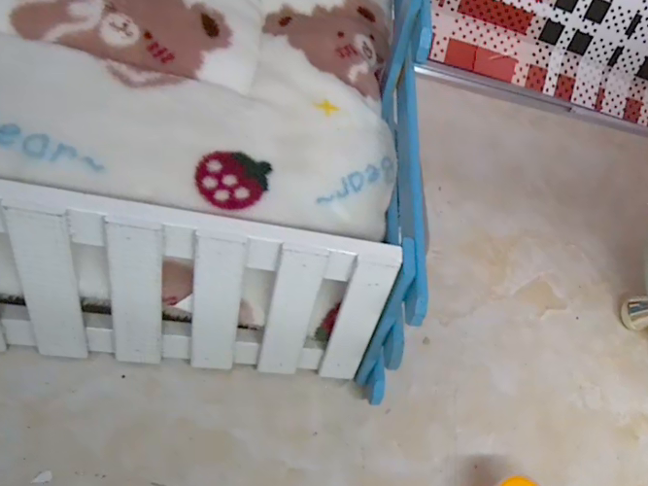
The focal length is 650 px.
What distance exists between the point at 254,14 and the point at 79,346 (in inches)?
7.19

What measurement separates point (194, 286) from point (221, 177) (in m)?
0.051

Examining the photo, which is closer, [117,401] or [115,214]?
[115,214]

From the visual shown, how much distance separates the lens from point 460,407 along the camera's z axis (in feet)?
1.257

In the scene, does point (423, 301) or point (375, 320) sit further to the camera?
point (375, 320)

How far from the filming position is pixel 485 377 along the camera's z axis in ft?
1.308

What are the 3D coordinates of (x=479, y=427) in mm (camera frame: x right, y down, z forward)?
(91, 103, 377)

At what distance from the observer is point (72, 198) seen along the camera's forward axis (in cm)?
29.1

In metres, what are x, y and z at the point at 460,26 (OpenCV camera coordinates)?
(0.124, -0.180, 0.601)

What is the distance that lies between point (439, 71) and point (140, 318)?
1.248ft

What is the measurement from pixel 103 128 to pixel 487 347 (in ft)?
0.759

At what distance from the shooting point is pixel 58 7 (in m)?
0.358

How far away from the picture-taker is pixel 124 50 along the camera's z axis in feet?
1.174

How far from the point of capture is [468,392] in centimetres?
39.0

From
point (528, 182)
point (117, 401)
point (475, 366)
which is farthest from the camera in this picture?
point (528, 182)

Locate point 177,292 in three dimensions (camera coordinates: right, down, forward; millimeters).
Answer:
(-59, 22, 329)

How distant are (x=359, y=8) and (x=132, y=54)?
131 mm

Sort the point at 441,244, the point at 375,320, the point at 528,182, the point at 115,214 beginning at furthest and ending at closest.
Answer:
the point at 528,182
the point at 441,244
the point at 375,320
the point at 115,214

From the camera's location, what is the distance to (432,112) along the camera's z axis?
540mm

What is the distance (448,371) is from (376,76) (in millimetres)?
169

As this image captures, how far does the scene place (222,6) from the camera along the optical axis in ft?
1.267

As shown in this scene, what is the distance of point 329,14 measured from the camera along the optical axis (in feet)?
1.340

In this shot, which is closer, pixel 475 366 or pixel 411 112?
pixel 411 112
